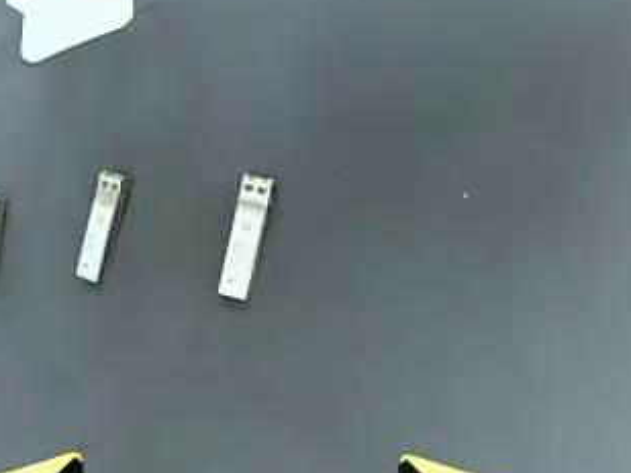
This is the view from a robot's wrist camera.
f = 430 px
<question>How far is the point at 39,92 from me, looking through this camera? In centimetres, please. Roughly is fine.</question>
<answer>21 centimetres.</answer>
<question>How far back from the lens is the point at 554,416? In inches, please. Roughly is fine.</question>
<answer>7 inches.</answer>
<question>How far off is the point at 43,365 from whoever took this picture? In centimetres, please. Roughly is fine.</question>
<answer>20 centimetres.</answer>
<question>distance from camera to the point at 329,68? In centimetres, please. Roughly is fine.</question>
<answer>20 centimetres.</answer>
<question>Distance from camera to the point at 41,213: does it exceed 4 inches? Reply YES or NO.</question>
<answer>YES.</answer>
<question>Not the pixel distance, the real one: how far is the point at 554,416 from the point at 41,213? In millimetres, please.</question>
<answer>302 millimetres.</answer>
